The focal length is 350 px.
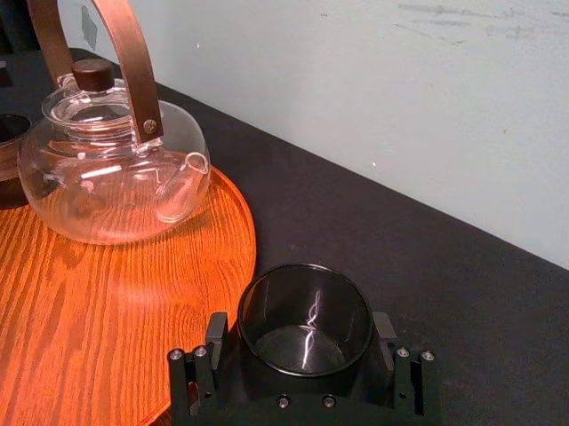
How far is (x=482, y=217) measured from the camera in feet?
1.040

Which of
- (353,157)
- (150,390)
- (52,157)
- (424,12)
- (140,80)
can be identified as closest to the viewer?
(150,390)

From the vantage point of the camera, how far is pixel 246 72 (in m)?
0.438

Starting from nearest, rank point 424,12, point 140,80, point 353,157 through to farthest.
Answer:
point 140,80 → point 424,12 → point 353,157

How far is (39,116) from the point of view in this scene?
1.531ft

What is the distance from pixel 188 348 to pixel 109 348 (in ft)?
0.158

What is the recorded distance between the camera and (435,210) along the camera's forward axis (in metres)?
0.336

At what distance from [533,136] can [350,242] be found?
16.1 centimetres

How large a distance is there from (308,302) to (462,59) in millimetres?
225

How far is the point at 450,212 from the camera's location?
33.6cm

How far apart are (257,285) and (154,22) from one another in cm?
50.7

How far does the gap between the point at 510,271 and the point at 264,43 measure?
340 mm

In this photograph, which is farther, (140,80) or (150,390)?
(140,80)

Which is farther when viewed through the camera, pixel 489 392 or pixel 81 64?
pixel 81 64

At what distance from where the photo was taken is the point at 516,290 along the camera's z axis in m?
0.263

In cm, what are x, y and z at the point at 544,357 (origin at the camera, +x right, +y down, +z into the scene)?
(16.5, 8.9, 22.1)

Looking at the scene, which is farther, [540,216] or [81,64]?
[540,216]

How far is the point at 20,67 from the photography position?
2.031 feet

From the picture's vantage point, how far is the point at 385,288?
0.259 metres

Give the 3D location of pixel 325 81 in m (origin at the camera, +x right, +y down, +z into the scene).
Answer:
(0.041, -0.144, 0.365)

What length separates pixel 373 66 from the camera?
32.3 centimetres

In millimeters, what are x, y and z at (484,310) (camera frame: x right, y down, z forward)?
(141, 66, 248)

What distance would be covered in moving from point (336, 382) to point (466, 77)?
25.1 cm
